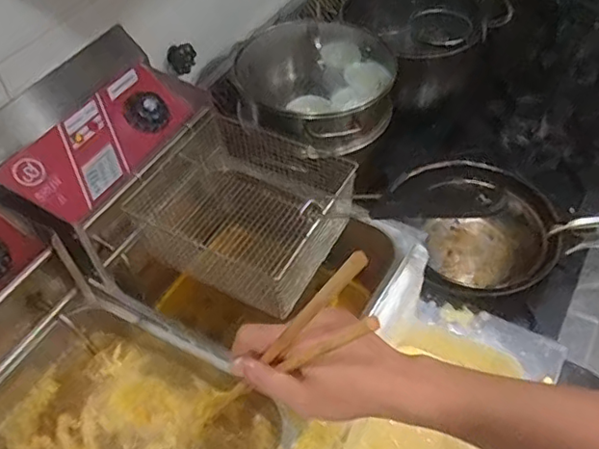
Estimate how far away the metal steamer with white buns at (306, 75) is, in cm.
92.7
